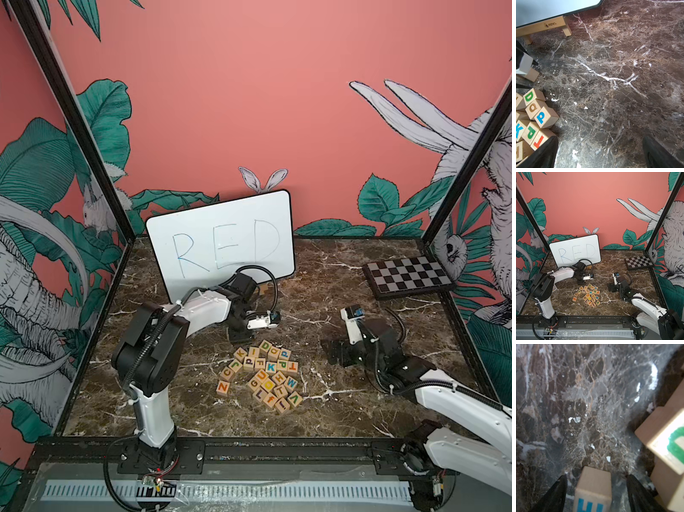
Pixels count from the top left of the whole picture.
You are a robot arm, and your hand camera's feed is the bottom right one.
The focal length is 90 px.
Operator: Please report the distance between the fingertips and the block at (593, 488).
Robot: 1.8 centimeters
